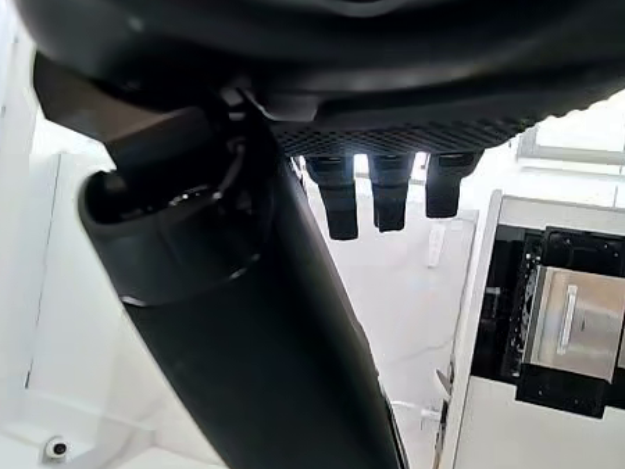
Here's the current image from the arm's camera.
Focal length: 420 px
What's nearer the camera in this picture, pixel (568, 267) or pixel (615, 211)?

Pixel (568, 267).

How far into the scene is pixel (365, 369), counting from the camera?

Roughly 0.08 m.

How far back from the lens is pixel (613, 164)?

Roughly 1.35 m.

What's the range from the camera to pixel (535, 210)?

Roughly 1.43 m.

